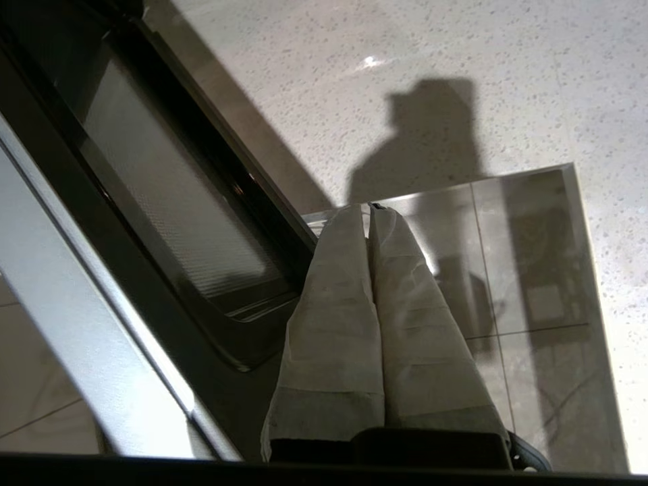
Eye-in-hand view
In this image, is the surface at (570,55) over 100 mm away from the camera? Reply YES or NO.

YES.

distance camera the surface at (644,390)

The camera is 352 mm from the surface at (644,390).

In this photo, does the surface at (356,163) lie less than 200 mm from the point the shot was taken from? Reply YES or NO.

NO.

